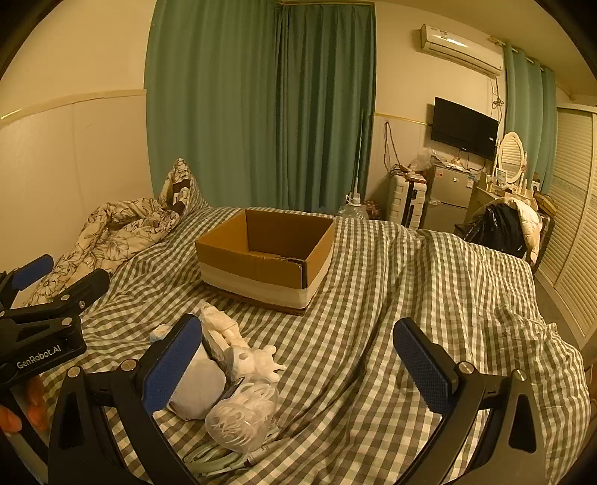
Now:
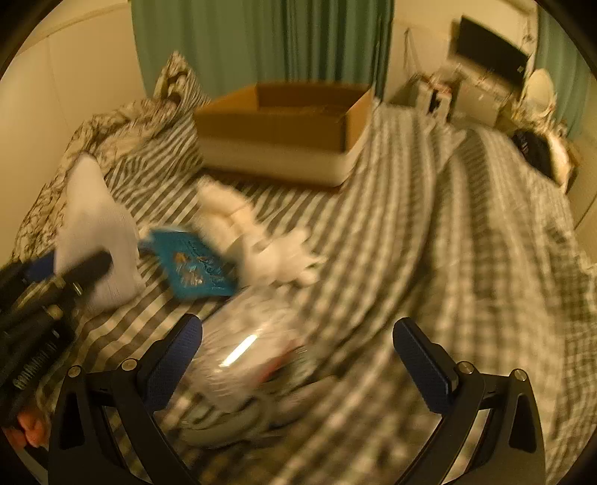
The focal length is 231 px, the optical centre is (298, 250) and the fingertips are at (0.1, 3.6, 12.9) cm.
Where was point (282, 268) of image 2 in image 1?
[257, 370]
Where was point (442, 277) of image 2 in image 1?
[373, 375]
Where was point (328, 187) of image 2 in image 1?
[295, 310]
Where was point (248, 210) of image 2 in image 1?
[236, 327]
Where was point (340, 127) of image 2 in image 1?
[301, 271]
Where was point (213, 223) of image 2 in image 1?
[212, 334]
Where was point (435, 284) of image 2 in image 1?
[366, 379]
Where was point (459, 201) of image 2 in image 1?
[401, 311]
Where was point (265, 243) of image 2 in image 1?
[247, 354]
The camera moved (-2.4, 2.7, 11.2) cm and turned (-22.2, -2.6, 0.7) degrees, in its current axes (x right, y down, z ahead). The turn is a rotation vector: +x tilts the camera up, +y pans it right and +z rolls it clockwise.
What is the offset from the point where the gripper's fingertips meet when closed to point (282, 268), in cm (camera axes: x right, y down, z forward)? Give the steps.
In image 1: (257, 370)
Lens distortion: too large to triangulate
Depth by eye: about 18.9 cm
Right of the camera = (x - centre x) * depth / focal length = (282 - 298) * 18.9 / 231 = -1.3 cm
Down from the camera = (y - centre y) * depth / focal length = (268 - 250) * 18.9 / 231 = 1.5 cm
Offset = (right, down, depth) - fingertips = (-1.3, 1.5, 18.9) - (0.1, 3.6, 12.9) = (-1.4, -2.1, 6.0) cm
If I closed now, would that point be between the fingertips? no
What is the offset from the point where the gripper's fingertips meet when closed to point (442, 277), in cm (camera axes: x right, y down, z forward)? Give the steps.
In image 1: (373, 375)
Lens distortion: too large to triangulate
Depth by eye: about 17.7 cm
Right of the camera: about 13.0 cm
Down from the camera: about 2.4 cm
Offset = (right, down, depth) - fingertips = (13.0, 2.4, 17.7) - (0.1, 3.6, 12.9) = (12.9, -1.2, 4.8) cm
If I closed now, would that point be between the fingertips? no
